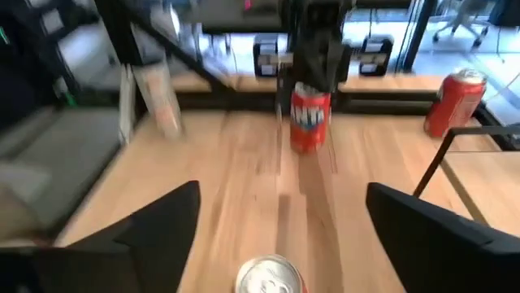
TCP centering move for the canned beverage at column 268, row 273 (meters) = left by 0.01 / down by 0.12
the canned beverage at column 268, row 273 depth from viewpoint (meters) = 0.22
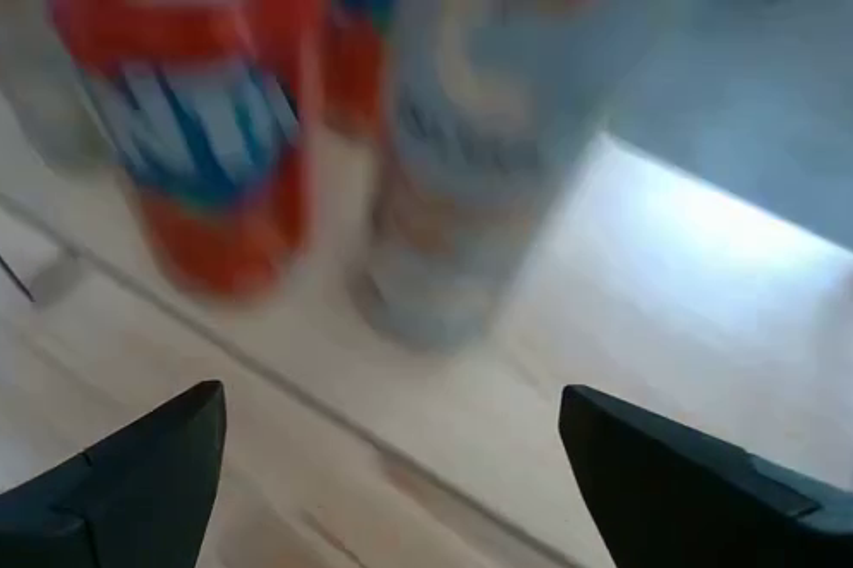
TCP centering move for the red can at column 198, row 67 (meters) = left by 0.04 / up by 0.06
the red can at column 198, row 67 depth from viewpoint (meters) = 0.12
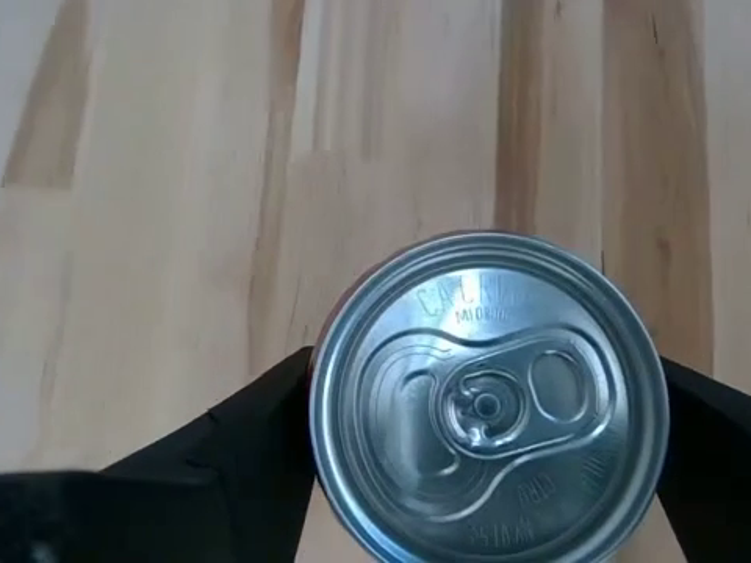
the silver can depth from viewpoint (meters) = 0.08
